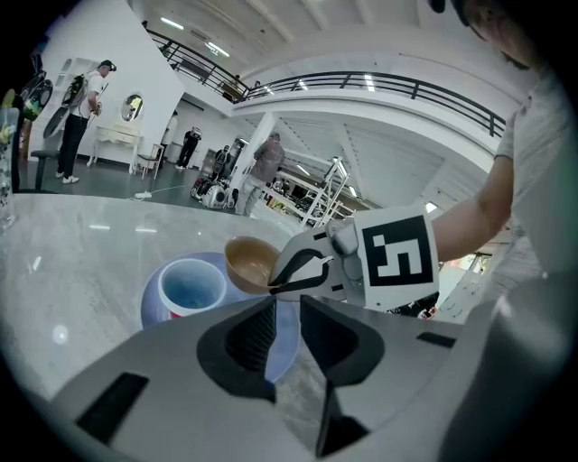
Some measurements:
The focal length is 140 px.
How far is the bowl @ (248, 263) beyond the spot at pixel (207, 278) as seen from the camera (centimeters)? Return JSON. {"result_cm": 7.8}
please estimate depth for the spot at pixel (184, 186)
Answer in centimeters. Return JSON. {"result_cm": 262.1}
For this photo, is the spot at pixel (365, 270) or the spot at pixel (312, 143) closer to the camera? Return JSON. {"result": "spot at pixel (365, 270)"}
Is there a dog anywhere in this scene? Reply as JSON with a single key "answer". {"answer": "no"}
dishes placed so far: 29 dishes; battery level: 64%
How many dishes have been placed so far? 29 dishes
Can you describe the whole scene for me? Two grippers are at work over a pale, shiny tabletop that holds a bluish plate with dishes on it, and a person in a light top stands at the right. Behind the table is a large white indoor space with a dark-railed upper level, where several people are standing around.
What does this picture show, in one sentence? A gripper's wide-angle view of a table where a second gripper with a black-and-white marker reaches toward a brown bowl on a bluish plate, next to a cup.
Estimate the camera's range to the cup @ (191, 288). Answer in centimeters. Return JSON. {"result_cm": 16.1}
